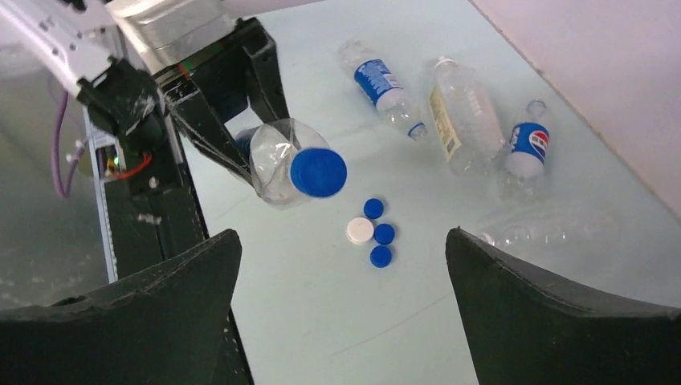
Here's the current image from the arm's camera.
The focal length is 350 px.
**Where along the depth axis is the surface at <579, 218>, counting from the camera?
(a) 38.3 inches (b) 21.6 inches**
b

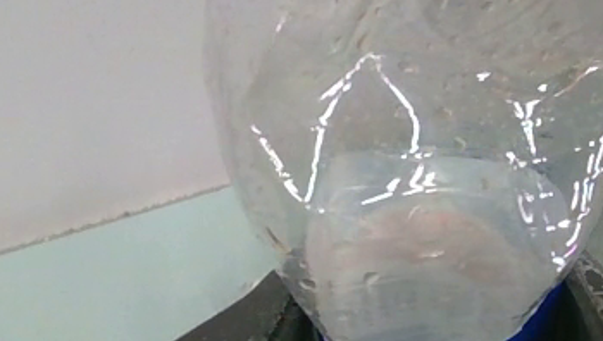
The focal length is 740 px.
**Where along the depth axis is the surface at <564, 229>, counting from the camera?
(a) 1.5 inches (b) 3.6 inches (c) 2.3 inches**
b

